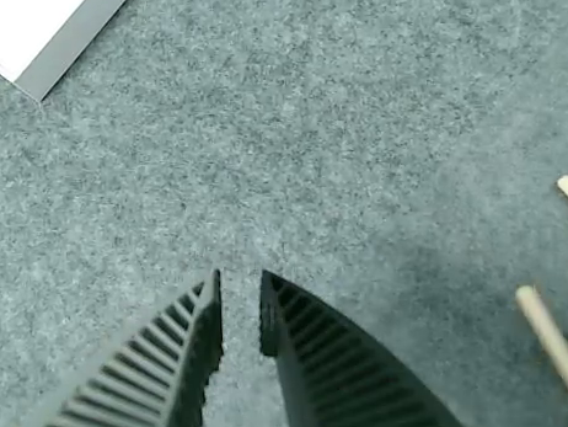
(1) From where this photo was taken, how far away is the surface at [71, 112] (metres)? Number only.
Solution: 0.242
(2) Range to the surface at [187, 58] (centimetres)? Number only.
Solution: 24.1
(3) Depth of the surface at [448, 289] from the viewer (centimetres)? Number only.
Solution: 21.2
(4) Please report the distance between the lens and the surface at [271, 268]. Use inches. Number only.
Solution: 8.7
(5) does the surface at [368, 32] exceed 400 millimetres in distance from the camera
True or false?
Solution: false
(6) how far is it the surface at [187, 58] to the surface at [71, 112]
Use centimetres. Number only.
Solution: 5.6
